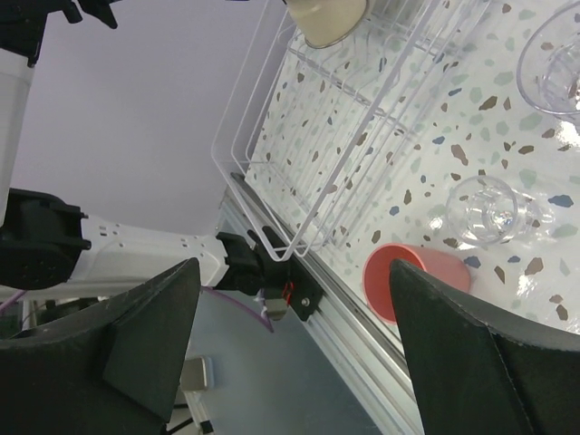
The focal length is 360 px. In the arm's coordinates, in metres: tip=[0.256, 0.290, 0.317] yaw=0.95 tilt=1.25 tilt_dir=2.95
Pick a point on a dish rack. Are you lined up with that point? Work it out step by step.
Dish rack: at (365, 90)
Where the gripper would land if lowered straight down: (545, 275)
Offset right in the picture ≈ -0.200 m
Offset up in the picture ≈ 0.276 m
Picture right, in the arm's axes = (cos(yaw), sin(yaw)) = (cos(0.95), sin(0.95)) = (0.582, 0.813)
Picture up, in the arm's axes = (-sin(yaw), cos(yaw)) = (-0.813, 0.582)
Move = offset right · picture right + offset up · picture up = -0.200 · (0.582, 0.813) + 0.276 · (-0.813, 0.582) = (-0.341, -0.002) m
Goal = tip + move = (0.256, 0.290) + (-0.341, -0.002) = (-0.085, 0.288) m
Length of the move = √((-0.341)² + (-0.002)²) = 0.341 m
Lined up (within 0.02 m)? 0.341 ≥ 0.02, so no
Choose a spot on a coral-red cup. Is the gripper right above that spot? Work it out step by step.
Coral-red cup: at (438, 263)
Where the gripper would land if lowered straight down: (545, 275)
Offset right in the picture ≈ -0.066 m
Offset up in the picture ≈ 0.012 m
Picture right, in the arm's axes = (cos(yaw), sin(yaw)) = (cos(0.95), sin(0.95)) = (0.582, 0.813)
Picture up, in the arm's axes = (-sin(yaw), cos(yaw)) = (-0.813, 0.582)
Move = offset right · picture right + offset up · picture up = -0.066 · (0.582, 0.813) + 0.012 · (-0.813, 0.582) = (-0.048, -0.047) m
Goal = tip + move = (0.256, 0.290) + (-0.048, -0.047) = (0.208, 0.243) m
Length of the move = √((-0.048)² + (-0.047)²) = 0.067 m
Lined up (within 0.02 m)? 0.067 ≥ 0.02, so no
